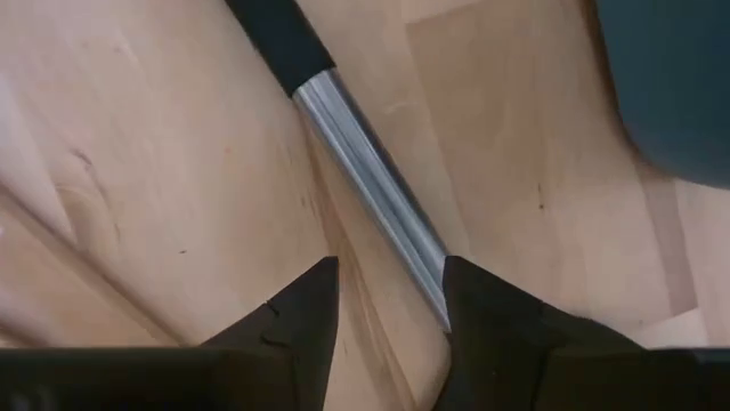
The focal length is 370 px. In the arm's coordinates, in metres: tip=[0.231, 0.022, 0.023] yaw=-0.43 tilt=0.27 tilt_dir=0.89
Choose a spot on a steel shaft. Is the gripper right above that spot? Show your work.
Steel shaft: at (371, 182)
Where the gripper would land: (383, 248)
Offset right in the image ≈ -0.006 m
Offset up in the image ≈ 0.025 m
Image right, in the arm's axes = (cos(yaw), sin(yaw)) = (cos(-0.43), sin(-0.43)) = (0.909, -0.417)
Image up, in the arm's axes = (-sin(yaw), cos(yaw)) = (0.417, 0.909)
Move = offset right · image right + offset up · image up = -0.006 · (0.909, -0.417) + 0.025 · (0.417, 0.909) = (0.005, 0.025) m
New position = tip + move = (0.231, 0.022) + (0.005, 0.025) = (0.236, 0.047) m
Distance to move = √(0.005² + 0.025²) = 0.025 m
Lined up (within 0.02 m)? 0.025 ≥ 0.02, so no
